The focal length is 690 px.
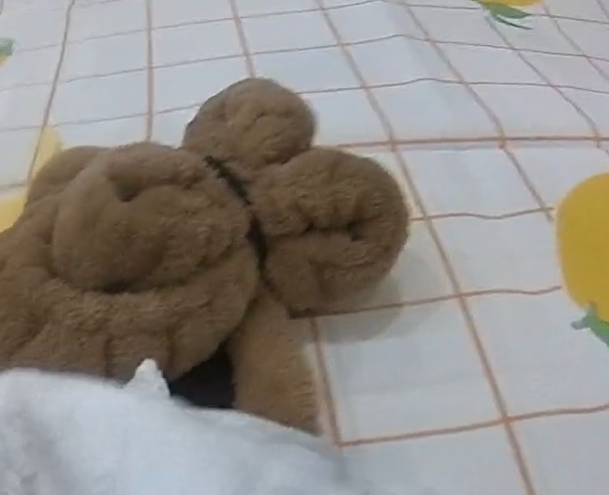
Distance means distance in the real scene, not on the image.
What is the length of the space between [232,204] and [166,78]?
0.17m

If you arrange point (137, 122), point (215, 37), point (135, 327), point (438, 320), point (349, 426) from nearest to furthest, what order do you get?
point (135, 327), point (349, 426), point (438, 320), point (137, 122), point (215, 37)

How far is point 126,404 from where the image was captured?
10.8 centimetres

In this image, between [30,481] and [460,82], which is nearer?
[30,481]

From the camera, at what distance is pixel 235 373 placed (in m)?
0.19

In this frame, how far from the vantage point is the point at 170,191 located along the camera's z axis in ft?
0.58

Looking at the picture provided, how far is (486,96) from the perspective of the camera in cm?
32.7

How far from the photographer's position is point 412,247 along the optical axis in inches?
9.71

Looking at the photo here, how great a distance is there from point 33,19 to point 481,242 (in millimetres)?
308

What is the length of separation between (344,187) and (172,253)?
5.7 centimetres

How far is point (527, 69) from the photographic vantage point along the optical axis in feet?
1.16

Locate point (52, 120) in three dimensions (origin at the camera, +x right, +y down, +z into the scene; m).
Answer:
(-0.115, -0.062, 0.314)

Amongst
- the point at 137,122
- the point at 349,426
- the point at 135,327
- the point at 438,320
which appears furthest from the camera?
the point at 137,122

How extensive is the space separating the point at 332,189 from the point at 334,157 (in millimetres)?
12

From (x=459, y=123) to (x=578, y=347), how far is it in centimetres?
12.9

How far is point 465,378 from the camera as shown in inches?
8.04

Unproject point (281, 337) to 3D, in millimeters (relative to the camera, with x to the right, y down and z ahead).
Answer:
(-6, 24, 192)

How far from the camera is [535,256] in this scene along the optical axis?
0.25 metres

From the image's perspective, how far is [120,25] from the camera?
0.39 metres

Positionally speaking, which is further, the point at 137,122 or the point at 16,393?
the point at 137,122

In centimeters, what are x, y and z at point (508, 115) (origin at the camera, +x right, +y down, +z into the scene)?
(9.5, -6.3, 31.5)

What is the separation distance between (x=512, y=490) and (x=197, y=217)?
0.360ft

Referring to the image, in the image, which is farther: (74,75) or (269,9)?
(269,9)
